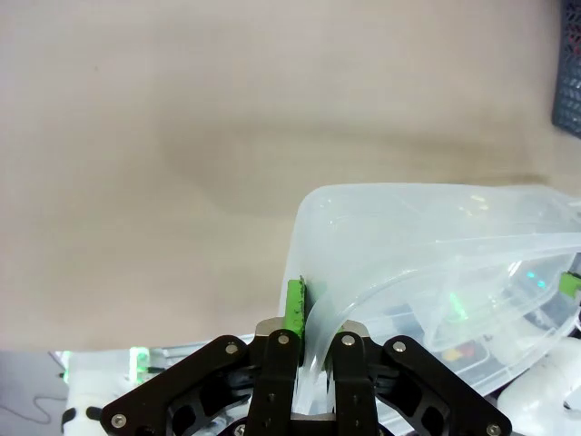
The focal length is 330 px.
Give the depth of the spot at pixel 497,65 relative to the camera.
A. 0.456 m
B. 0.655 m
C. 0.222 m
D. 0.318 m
D
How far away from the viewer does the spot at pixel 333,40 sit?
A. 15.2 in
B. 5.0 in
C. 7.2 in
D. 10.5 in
D
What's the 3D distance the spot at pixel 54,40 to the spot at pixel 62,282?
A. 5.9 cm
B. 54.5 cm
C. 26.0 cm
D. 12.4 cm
C
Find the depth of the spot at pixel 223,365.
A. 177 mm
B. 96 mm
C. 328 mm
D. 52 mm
B
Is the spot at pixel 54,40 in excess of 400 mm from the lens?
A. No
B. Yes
A
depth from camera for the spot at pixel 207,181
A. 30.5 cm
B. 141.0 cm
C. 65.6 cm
A
